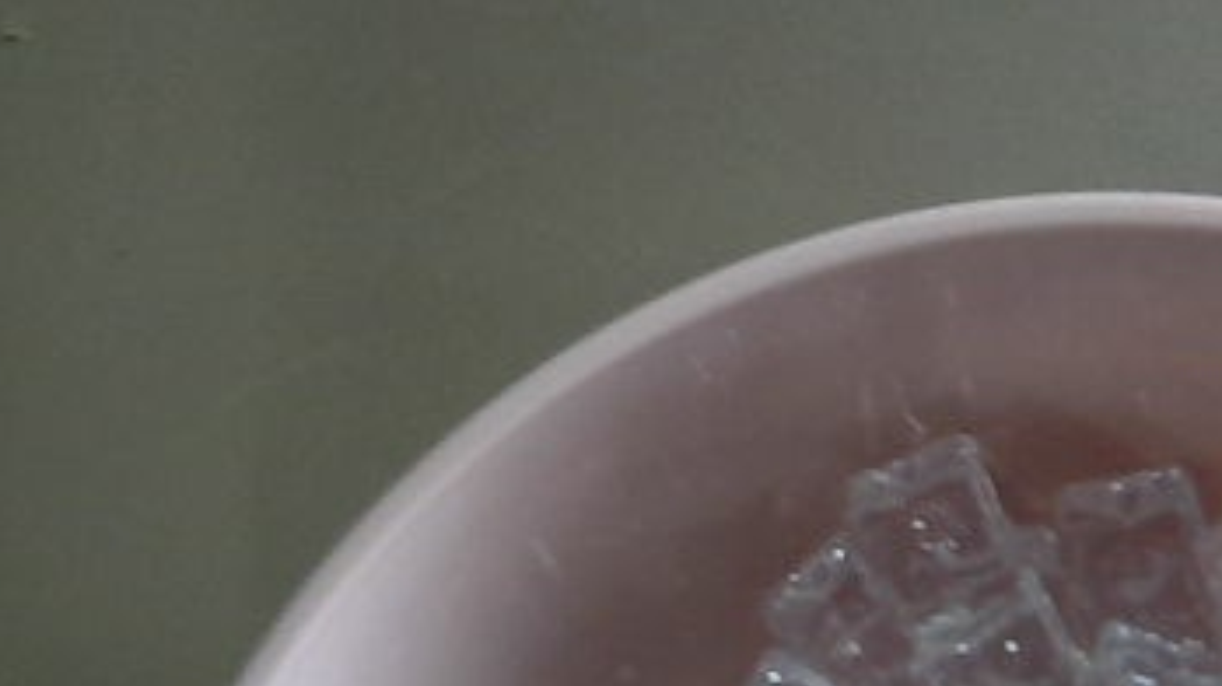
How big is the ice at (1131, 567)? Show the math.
Physical size ≈ 2.0 cm
Edge pixels: (1125, 475), (1135, 625)
Size in pixels = √((1135 - 1125)² + (625 - 475)²) = 150 px
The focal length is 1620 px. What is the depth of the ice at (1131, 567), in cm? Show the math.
Depth = focal length · physical size / size in pixels = 1620 · 2.0 / 150 = 21.6 cm
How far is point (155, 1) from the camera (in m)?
0.271
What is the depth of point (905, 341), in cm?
18.1
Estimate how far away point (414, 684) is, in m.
0.182
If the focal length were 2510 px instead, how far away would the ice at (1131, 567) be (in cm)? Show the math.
Depth = focal length · physical size / size in pixels = 2510 · 2.0 / 150 = 33.5 cm
